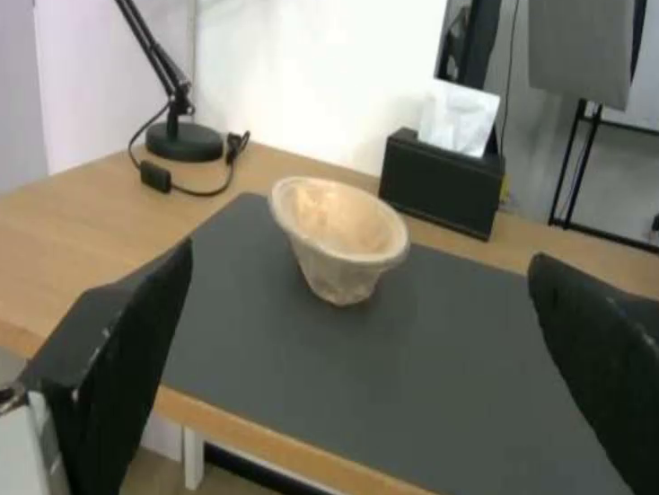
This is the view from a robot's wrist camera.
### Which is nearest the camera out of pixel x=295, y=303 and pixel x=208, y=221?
Pixel x=295, y=303

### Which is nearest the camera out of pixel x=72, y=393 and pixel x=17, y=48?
Pixel x=72, y=393

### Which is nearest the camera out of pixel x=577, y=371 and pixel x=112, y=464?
Pixel x=112, y=464

